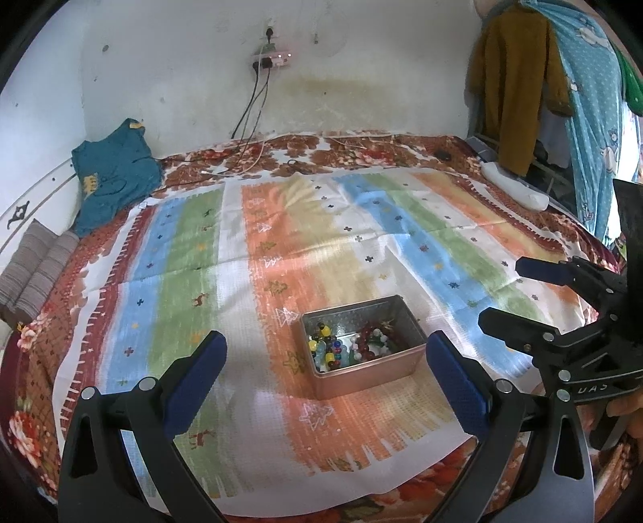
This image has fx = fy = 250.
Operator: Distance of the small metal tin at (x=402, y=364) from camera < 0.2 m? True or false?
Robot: false
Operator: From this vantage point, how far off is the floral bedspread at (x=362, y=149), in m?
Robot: 1.004 m
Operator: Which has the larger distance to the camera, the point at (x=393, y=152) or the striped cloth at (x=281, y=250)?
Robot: the point at (x=393, y=152)
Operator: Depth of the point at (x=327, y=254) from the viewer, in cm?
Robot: 49.2 cm
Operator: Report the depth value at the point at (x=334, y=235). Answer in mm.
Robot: 541 mm
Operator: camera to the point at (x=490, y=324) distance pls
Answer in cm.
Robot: 12.2 cm
